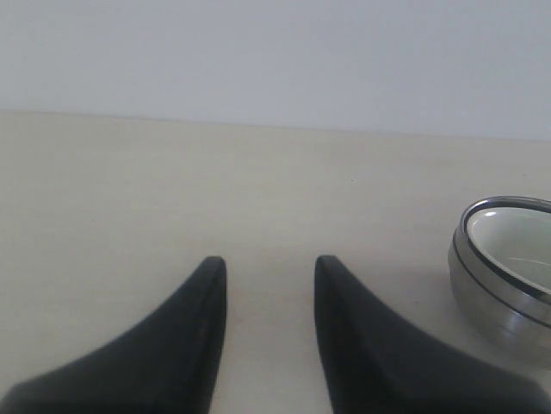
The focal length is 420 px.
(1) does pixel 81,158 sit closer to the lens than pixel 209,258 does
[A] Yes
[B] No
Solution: B
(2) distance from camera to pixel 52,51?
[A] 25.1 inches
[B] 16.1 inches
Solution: A
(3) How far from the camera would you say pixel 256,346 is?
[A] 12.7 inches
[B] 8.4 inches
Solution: A
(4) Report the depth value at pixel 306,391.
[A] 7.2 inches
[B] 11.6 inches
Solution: B
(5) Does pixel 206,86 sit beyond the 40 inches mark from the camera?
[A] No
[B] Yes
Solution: A
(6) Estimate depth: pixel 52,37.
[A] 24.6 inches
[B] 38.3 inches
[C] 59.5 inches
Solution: A
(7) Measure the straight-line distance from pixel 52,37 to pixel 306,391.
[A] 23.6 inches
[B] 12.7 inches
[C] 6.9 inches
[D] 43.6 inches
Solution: A
